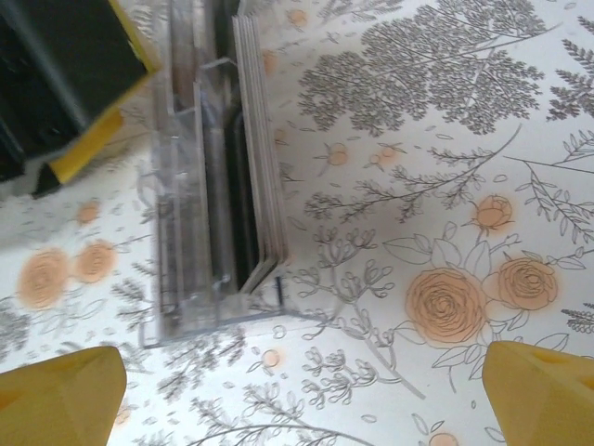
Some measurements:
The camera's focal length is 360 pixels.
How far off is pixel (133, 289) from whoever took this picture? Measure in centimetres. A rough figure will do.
Around 23 centimetres
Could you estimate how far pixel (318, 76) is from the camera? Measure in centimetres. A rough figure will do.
Around 24 centimetres
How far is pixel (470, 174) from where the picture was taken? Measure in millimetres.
Around 201 millimetres
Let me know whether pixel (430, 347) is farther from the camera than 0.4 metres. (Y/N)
N
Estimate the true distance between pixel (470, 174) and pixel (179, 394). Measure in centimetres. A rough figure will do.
Around 21 centimetres
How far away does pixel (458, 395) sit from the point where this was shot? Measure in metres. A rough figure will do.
Around 0.17 metres
